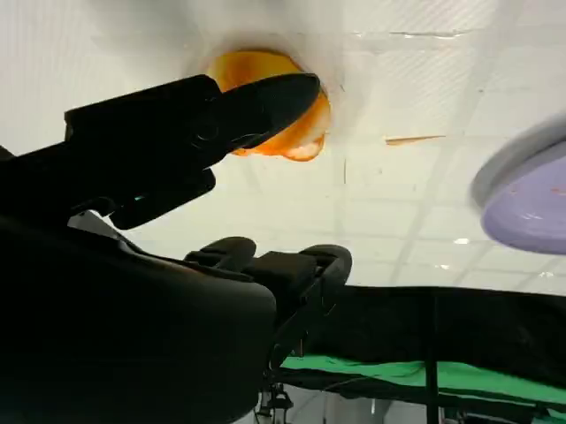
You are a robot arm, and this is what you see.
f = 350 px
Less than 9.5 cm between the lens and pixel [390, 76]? No.
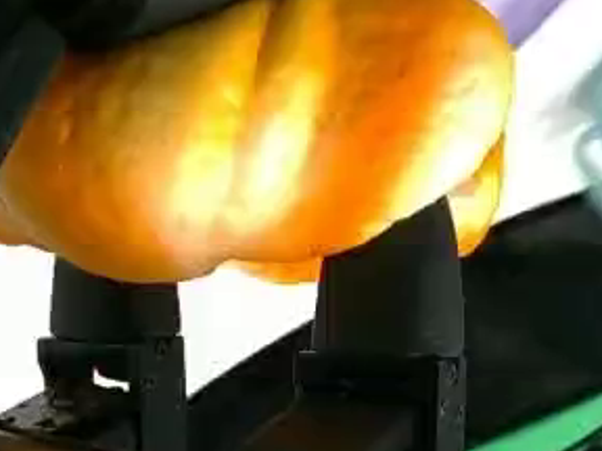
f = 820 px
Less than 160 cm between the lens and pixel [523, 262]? Yes.
